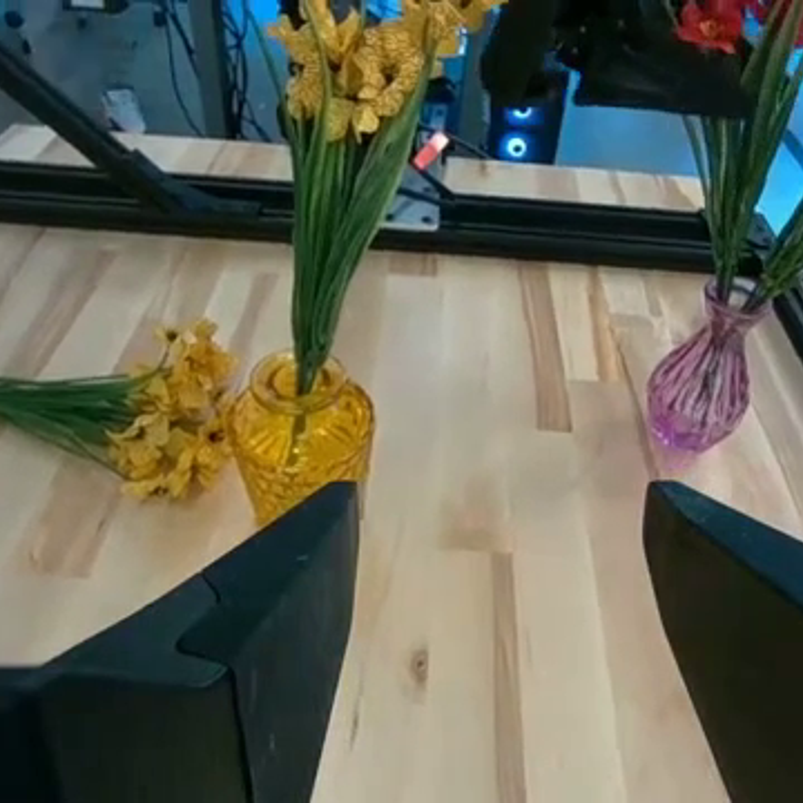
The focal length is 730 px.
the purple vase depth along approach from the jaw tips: 31.4cm
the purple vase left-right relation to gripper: Right
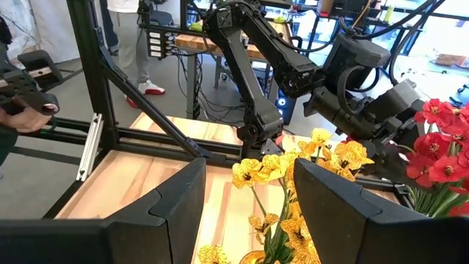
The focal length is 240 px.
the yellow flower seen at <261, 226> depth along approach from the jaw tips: 7.2cm
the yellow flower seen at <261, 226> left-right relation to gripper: Right
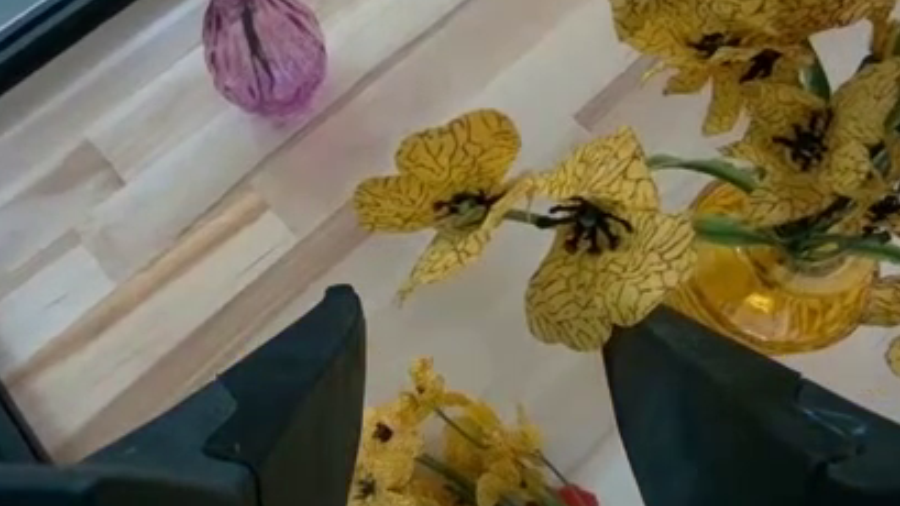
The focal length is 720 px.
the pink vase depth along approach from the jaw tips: 23.4cm
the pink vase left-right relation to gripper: Left
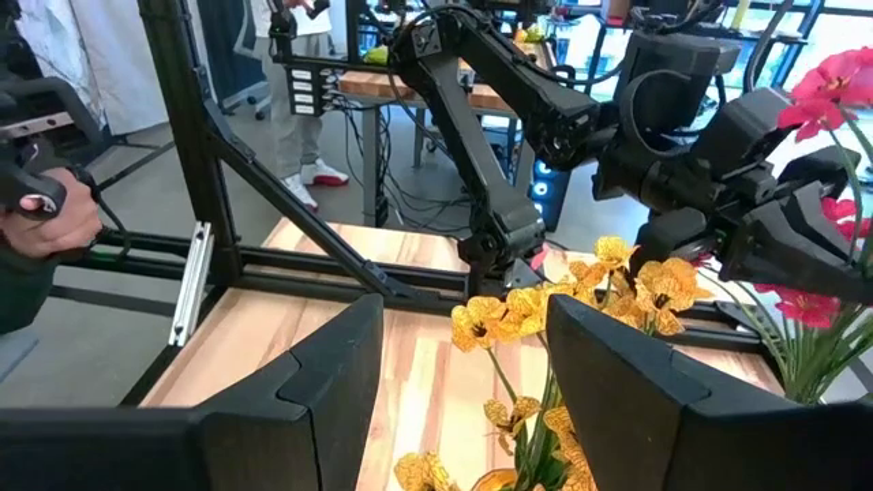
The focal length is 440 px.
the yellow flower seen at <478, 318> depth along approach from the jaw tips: 9.4cm
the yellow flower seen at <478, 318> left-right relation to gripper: Right
